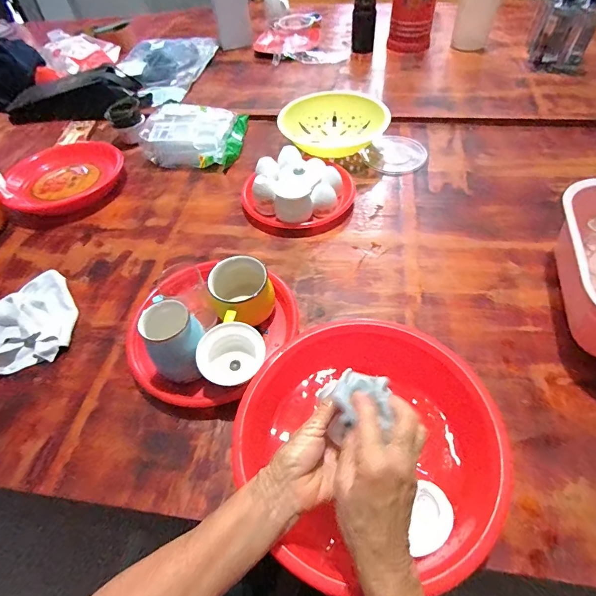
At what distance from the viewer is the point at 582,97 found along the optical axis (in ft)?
3.05

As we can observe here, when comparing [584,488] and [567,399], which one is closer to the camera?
[584,488]

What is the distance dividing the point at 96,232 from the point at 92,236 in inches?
0.48

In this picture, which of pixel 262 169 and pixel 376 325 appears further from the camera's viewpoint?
pixel 262 169

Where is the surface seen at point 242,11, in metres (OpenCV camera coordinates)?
(-0.179, -0.929, 1.196)

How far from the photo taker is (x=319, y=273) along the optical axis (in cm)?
64.6

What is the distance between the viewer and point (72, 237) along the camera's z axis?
2.447ft

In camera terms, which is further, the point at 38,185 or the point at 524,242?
the point at 38,185

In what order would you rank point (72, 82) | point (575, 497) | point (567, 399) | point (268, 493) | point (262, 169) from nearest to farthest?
point (268, 493)
point (575, 497)
point (567, 399)
point (262, 169)
point (72, 82)

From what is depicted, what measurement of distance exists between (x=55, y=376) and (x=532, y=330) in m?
0.72

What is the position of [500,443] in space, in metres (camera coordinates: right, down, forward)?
(0.202, 0.145, 0.367)

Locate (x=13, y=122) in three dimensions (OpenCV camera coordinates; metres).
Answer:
(-0.809, -0.499, 1.054)

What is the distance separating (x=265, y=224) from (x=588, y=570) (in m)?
0.66

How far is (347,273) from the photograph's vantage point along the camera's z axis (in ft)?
2.11

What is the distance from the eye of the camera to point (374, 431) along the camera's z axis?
31.2 cm

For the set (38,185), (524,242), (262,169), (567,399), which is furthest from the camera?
(38,185)

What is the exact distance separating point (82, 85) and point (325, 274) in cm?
91.2

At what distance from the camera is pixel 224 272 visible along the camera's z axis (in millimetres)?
574

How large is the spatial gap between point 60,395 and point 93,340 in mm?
93

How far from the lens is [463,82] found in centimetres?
98.7

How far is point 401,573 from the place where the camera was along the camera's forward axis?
27.0 centimetres

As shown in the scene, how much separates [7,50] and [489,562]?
62.82 inches

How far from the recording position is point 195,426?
50.1 cm
